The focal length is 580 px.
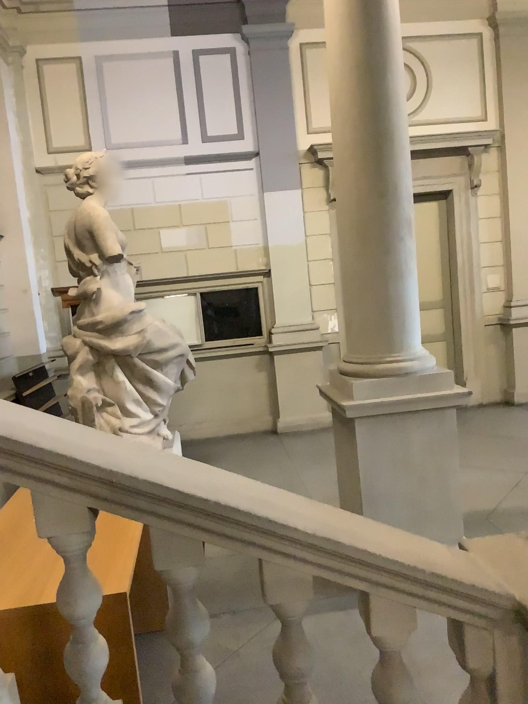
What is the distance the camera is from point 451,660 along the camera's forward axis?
8.88 ft

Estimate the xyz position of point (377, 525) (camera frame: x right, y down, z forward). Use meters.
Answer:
(0.31, 0.48, 1.61)

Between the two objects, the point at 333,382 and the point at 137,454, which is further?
the point at 333,382

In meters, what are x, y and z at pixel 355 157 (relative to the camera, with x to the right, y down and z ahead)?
(0.60, -1.30, 3.94)

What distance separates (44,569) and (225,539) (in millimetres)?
1344

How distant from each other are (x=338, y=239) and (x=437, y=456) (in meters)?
1.67

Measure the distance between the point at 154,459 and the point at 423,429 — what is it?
2907 millimetres

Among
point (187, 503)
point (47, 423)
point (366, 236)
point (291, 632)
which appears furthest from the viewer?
point (366, 236)

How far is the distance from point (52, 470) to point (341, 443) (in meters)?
2.84

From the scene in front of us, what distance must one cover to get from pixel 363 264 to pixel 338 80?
1232mm

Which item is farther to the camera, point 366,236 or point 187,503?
point 366,236

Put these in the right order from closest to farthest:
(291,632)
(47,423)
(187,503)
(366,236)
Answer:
(187,503) → (47,423) → (291,632) → (366,236)

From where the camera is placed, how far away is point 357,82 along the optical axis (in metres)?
3.88

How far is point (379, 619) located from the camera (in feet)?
5.28

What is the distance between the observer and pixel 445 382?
4.05m

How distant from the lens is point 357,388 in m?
3.96

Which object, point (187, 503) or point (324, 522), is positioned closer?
point (187, 503)

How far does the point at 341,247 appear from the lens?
13.3 feet

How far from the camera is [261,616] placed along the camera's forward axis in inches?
150

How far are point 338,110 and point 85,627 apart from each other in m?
3.49

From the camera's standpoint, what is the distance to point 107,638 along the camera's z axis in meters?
2.08

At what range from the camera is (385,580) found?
153 cm

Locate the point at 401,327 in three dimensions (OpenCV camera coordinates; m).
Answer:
(0.95, -0.16, 4.06)
